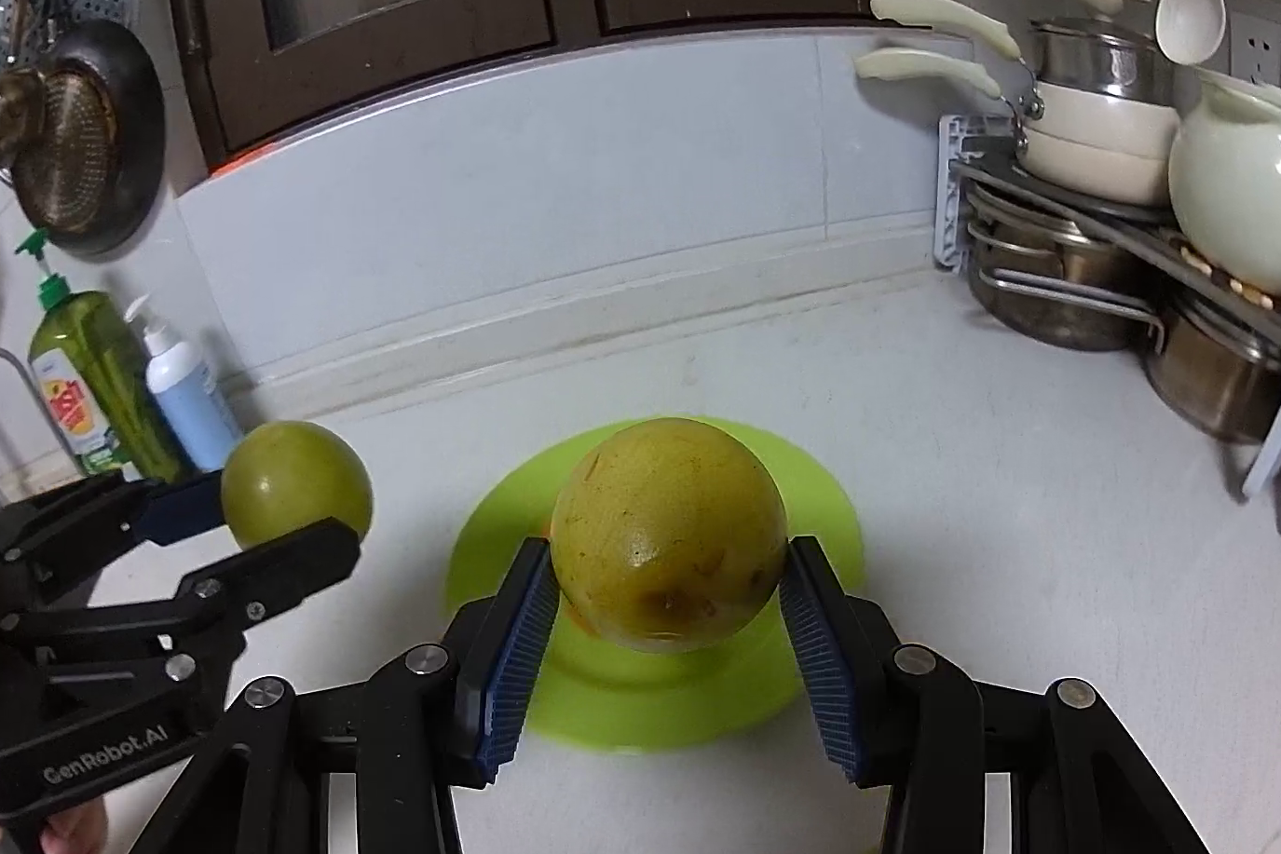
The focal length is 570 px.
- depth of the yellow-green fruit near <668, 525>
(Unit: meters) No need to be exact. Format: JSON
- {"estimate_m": 0.10}
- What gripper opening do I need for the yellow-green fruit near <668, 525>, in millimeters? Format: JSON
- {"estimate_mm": 45}
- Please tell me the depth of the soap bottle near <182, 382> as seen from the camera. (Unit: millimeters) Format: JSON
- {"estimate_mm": 352}
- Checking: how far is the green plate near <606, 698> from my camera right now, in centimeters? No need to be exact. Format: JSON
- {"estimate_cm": 23}
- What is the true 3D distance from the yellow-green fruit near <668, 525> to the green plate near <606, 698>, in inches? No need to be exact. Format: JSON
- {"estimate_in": 7}
